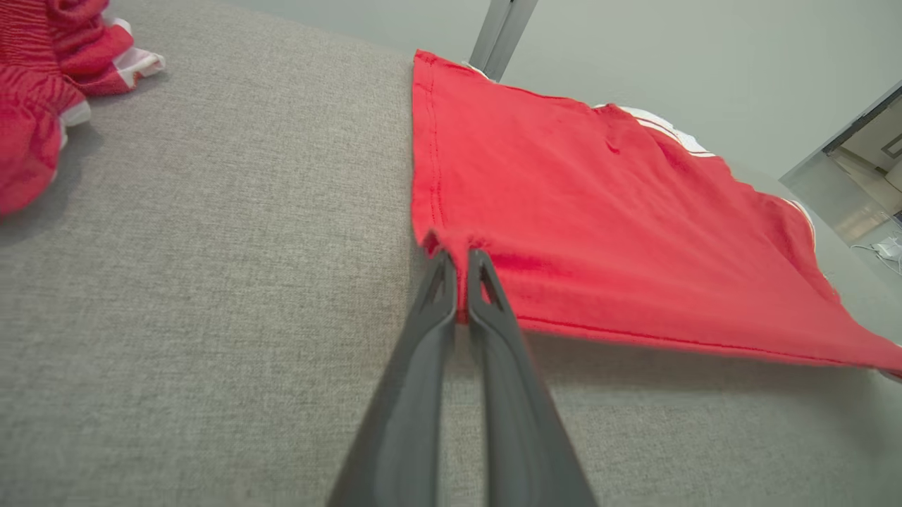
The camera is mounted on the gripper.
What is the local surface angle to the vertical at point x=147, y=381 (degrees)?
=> 90°.
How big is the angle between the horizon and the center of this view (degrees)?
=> 51°.
